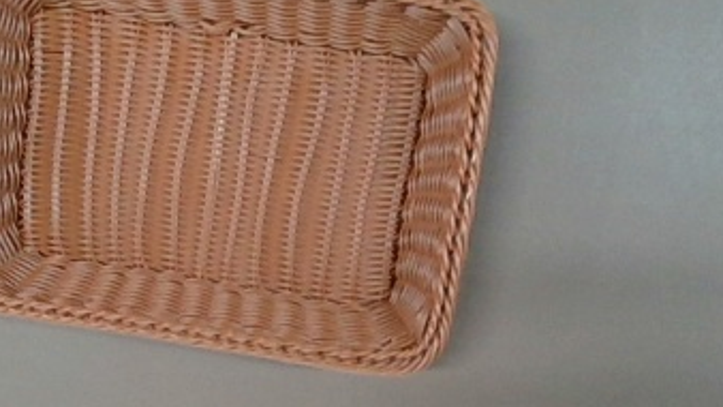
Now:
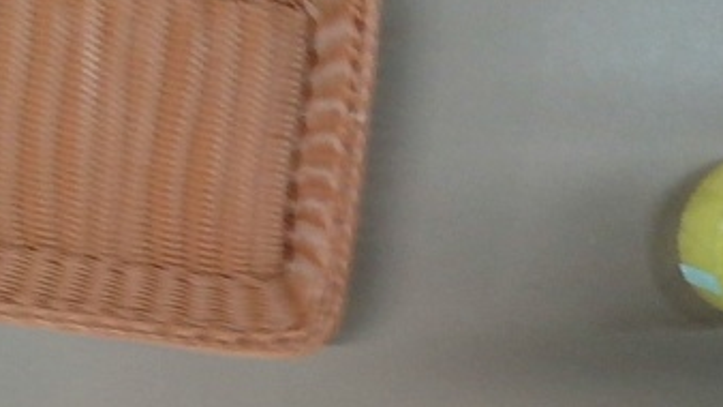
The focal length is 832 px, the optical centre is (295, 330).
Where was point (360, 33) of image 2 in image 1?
[479, 85]
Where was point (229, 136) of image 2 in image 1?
[344, 174]
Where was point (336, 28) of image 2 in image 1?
[453, 81]
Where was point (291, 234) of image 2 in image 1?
[399, 265]
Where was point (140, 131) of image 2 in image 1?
[263, 167]
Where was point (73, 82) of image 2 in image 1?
[205, 121]
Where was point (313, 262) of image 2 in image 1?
[421, 290]
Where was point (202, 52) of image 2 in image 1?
[324, 98]
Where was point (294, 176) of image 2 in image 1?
[403, 213]
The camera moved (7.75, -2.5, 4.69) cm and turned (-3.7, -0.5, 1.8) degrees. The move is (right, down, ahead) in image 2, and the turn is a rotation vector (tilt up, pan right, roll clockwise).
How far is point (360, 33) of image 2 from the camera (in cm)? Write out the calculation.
Match in image 1: (479, 85)
Lens distortion: small
With the camera's turn undone = (479, 85) rotated by (3.7, 0.5, -1.8) degrees = (482, 19)
Disparity in x = 482 − 360 = 122 px
Pixels from centre = 482 − 295 = 187 px
Depth = (focal length × move right − pixels from centre × move ahead) ÷ disparity = (832 × 7.75 − 187 × 4.69) ÷ 122 = (6448 − 877.03) ÷ 122 = 5570.97 ÷ 122 = 45.7 cm
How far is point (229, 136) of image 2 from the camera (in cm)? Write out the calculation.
Match in image 1: (344, 174)
Lens distortion: small
With the camera's turn undone = (344, 174) rotated by (3.7, 0.5, -1.8) degrees = (346, 116)
Disparity in x = 346 − 229 = 117 px
Pixels from centre = 346 − 295 = 51 px
Depth = (focal length × move right − pixels from centre × move ahead) ÷ disparity = (832 × 7.75 − 51 × 4.69) ÷ 117 = (6448 − 239.19) ÷ 117 = 6208.81 ÷ 117 = 53.1 cm
